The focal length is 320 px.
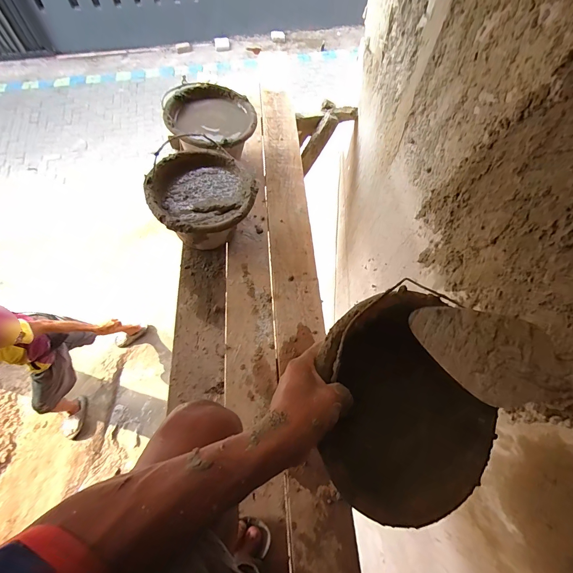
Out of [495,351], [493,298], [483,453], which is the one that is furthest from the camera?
[493,298]

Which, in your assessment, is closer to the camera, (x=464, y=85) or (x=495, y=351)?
(x=495, y=351)

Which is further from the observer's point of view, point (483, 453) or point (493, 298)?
point (493, 298)

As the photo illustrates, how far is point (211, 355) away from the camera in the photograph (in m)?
0.72

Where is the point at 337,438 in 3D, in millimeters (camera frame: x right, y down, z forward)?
(79, 232, 485)

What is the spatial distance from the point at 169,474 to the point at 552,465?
605mm

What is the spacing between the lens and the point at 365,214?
1270 millimetres

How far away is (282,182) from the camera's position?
963mm

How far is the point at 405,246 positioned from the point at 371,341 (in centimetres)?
53.9

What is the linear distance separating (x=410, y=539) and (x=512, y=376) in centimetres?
116.0

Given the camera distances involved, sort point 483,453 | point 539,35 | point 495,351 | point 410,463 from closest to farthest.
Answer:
1. point 495,351
2. point 483,453
3. point 410,463
4. point 539,35

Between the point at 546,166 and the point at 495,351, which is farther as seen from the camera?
the point at 546,166

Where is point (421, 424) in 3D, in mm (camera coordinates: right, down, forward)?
(194, 197, 454)

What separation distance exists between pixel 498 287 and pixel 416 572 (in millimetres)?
1105

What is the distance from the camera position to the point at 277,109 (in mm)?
1122

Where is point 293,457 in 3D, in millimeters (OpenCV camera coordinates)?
(6, 147, 272)

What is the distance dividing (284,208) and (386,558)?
1575 millimetres

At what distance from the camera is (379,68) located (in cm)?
102.4

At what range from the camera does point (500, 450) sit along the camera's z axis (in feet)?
2.05

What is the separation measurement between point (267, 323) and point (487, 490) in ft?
1.98

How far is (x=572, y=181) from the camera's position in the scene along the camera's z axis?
0.45 m

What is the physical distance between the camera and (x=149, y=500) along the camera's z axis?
254 millimetres

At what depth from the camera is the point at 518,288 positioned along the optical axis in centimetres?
56.0
